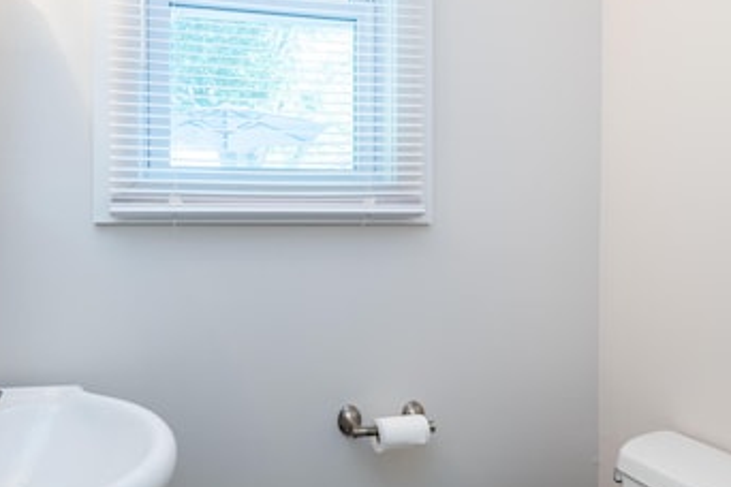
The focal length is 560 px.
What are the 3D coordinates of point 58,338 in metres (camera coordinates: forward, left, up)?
(1.12, 0.66, -0.20)

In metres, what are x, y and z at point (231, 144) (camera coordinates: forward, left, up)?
(1.24, 0.31, 0.23)

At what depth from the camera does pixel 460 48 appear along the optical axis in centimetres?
144

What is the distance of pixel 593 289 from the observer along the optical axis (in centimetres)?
161

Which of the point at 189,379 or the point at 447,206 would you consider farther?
the point at 447,206

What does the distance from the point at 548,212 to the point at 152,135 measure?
40.3 inches

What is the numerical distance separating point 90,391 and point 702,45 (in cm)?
152

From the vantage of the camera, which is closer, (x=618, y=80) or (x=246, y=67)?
(x=246, y=67)

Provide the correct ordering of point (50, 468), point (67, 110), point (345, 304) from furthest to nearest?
point (345, 304)
point (67, 110)
point (50, 468)

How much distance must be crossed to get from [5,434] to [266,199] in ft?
2.27

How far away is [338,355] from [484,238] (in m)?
0.48

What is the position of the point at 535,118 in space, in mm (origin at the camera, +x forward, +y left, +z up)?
(1522, -428, 330)

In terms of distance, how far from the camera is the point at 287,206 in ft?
4.15

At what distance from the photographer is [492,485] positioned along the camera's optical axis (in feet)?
4.97

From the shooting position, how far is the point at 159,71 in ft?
3.85

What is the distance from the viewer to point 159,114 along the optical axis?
117 cm

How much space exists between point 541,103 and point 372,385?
0.85 meters

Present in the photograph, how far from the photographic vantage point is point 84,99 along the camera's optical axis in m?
1.12

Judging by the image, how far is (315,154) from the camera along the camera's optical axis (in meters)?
1.31

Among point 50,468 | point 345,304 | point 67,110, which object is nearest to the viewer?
point 50,468

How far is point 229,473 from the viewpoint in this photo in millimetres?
1264

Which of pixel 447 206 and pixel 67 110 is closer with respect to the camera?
pixel 67 110

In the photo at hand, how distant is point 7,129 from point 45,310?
0.40m
